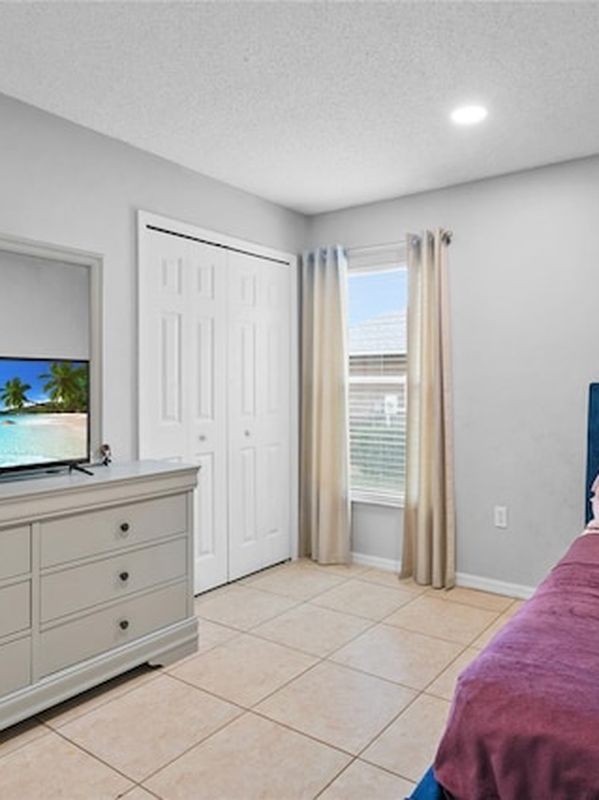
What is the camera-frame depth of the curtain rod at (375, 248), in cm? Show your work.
Edges: (345, 256), (406, 245)
Actual size across the view ≈ 42.8 cm
Size in the image = sqrt((406 - 345)^2 + (256 - 245)^2) = 62 px
Focal length ≈ 580 px
Distance = focal length * actual size / size in the image = 580 * 42.8 / 62 = 400.4 cm
